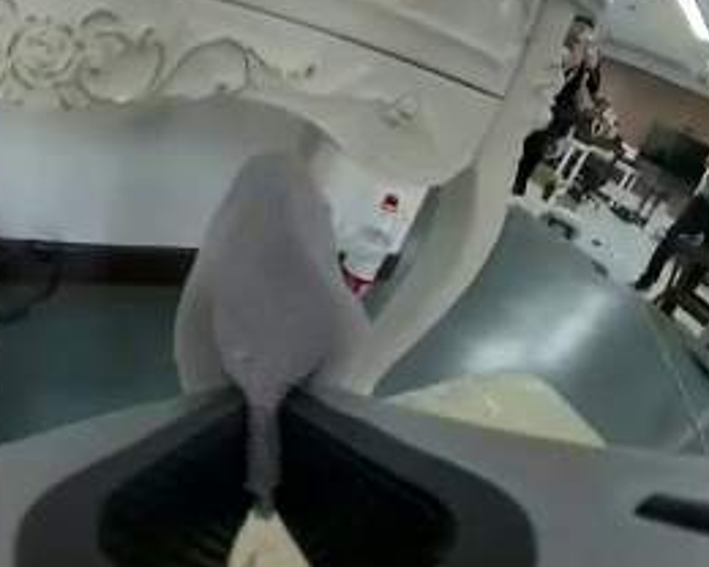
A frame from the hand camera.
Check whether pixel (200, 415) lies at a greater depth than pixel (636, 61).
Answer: no
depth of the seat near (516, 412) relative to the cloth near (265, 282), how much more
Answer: My estimate is 20 cm.
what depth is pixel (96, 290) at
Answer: Roughly 72 cm from the viewpoint.
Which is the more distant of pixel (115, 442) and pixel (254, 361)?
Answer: Pixel (254, 361), it's more distant.
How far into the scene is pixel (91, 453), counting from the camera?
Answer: Estimated at 7 cm.
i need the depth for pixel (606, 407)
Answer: About 125 cm.
